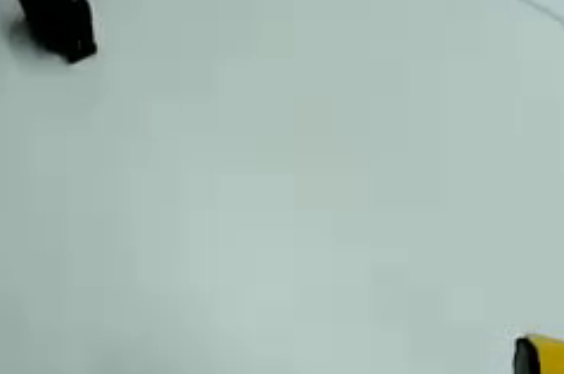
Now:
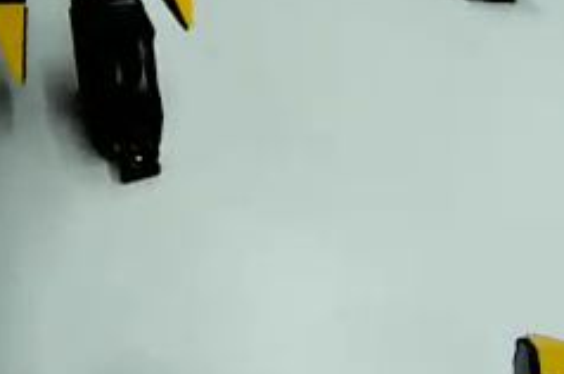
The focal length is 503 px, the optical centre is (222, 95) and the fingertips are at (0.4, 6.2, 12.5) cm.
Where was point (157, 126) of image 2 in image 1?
[89, 21]
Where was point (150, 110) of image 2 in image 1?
[82, 12]
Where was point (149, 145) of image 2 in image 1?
[86, 34]
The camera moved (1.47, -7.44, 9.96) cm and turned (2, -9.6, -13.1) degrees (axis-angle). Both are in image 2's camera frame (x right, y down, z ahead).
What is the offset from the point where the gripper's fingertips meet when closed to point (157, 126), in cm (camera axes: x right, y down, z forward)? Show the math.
Same point in image 1: (89, 21)
Lens distortion: small
Corrected for the turn = (89, 21) rotated by (-2, 9.6, 13.1) degrees = (193, 23)
Parallax in y = 23 - 126 = -103 px
Pixels from centre = 23 - 95 = -72 px
Depth = (focal length * move down - pixels from centre * move ahead) / parallax = (503 * (-7.44) - (-72) * 9.96) / (-103) = (-3742.32 - (-717.12)) / (-103) = -3025.2 / (-103) = 29.4 cm
Right of the camera = (x - centre x) * depth / focal length = (157 - 222) * 29.4 / 503 = -3.8 cm
Down from the camera = (y - centre y) * depth / focal length = (126 - 95) * 29.4 / 503 = 1.8 cm
From the fingertips = (right, down, depth) - fingertips = (-3.8, 1.8, 29.4) - (0.4, 6.2, 12.5) = (-4.2, -4.4, 16.9) cm
Is that point where the fingertips would close? no
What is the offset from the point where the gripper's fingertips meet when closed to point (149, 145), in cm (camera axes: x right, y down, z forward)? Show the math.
Same point in image 1: (86, 34)
Lens distortion: small
Corrected for the turn = (86, 34) rotated by (-2, 9.6, 13.1) degrees = (188, 34)
Parallax in y = 34 - 145 = -111 px
Pixels from centre = 34 - 95 = -61 px
Depth = (focal length * move down - pixels from centre * move ahead) / parallax = (503 * (-7.44) - (-61) * 9.96) / (-111) = (-3742.32 - (-607.56)) / (-111) = -3134.76 / (-111) = 28.2 cm
Right of the camera = (x - centre x) * depth / focal length = (149 - 222) * 28.2 / 503 = -4.1 cm
Down from the camera = (y - centre y) * depth / focal length = (145 - 95) * 28.2 / 503 = 2.8 cm
From the fingertips = (right, down, depth) - fingertips = (-4.1, 2.8, 28.2) - (0.4, 6.2, 12.5) = (-4.5, -3.4, 15.7) cm
Is that point where the fingertips would close? no
